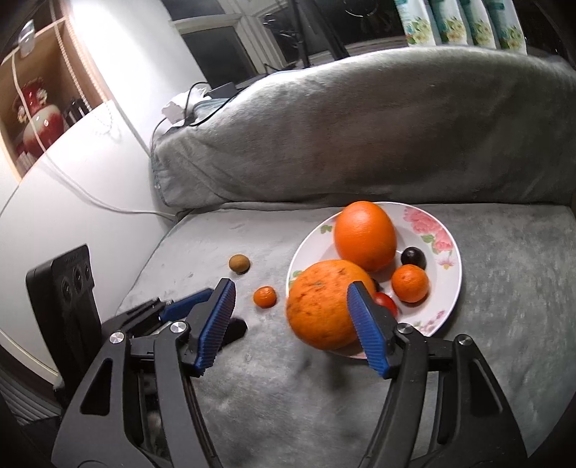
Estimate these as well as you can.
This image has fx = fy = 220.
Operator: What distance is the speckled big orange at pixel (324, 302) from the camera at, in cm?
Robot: 14.5 centimetres
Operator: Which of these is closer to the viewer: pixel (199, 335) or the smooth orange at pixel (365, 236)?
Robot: Pixel (199, 335)
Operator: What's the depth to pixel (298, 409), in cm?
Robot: 15.1 centimetres
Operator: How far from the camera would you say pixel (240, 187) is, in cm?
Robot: 40.3 centimetres
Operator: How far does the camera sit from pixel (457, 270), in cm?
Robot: 15.4 centimetres
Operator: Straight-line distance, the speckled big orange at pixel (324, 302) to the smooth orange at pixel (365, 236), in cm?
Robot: 8.1 centimetres
